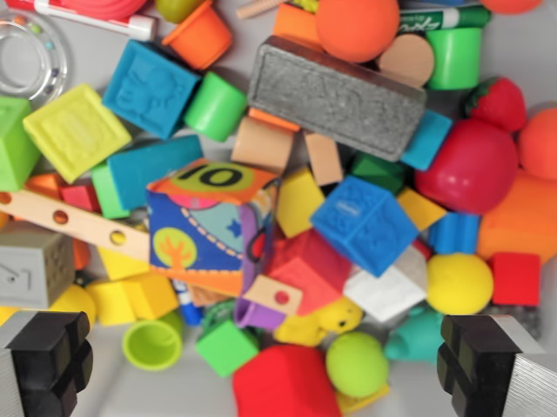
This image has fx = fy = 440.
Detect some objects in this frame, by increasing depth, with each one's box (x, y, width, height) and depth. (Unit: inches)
1. orange ball: [316, 0, 83, 63]; 12.2 in
2. gray rectangular block: [248, 36, 178, 125]; 12.7 in
3. blue cube: [311, 176, 108, 101]; 13.2 in
4. blue cube: [103, 41, 97, 98]; 13.4 in
5. yellow cube: [23, 84, 108, 99]; 13.4 in
6. lime green cup: [426, 28, 56, 62]; 13.9 in
7. blue cube: [401, 110, 52, 60]; 13.9 in
8. blue cube: [107, 136, 96, 73]; 14.1 in
9. green marker: [399, 5, 92, 28]; 14.4 in
10. yellow cube: [277, 168, 48, 70]; 14.8 in
11. wooden strip with holes: [0, 190, 150, 72]; 14.8 in
12. orange ball: [519, 109, 38, 71]; 14.8 in
13. yellow cube: [397, 188, 49, 43]; 15.3 in
14. yellow ball: [427, 254, 66, 60]; 15.5 in
15. blue cube: [428, 213, 52, 42]; 15.7 in
16. yellow cube: [124, 273, 54, 47]; 16.2 in
17. green ball: [326, 332, 63, 66]; 16.6 in
18. yellow cube: [85, 281, 52, 45]; 16.9 in
19. lime green cup: [123, 312, 60, 59]; 17.9 in

